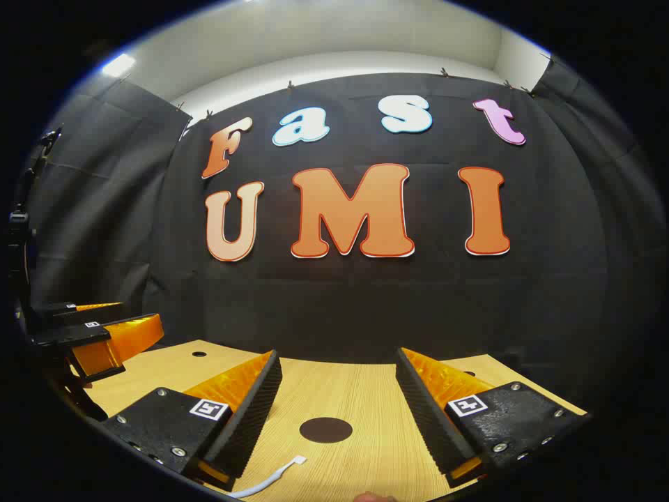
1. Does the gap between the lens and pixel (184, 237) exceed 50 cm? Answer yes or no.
yes
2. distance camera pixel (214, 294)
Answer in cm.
about 75.1 cm
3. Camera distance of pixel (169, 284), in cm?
about 78.3 cm
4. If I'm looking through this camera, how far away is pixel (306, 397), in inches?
about 15.5 in
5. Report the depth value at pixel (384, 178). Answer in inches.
about 23.8 in
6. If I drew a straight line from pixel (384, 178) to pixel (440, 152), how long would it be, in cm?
about 21.8 cm
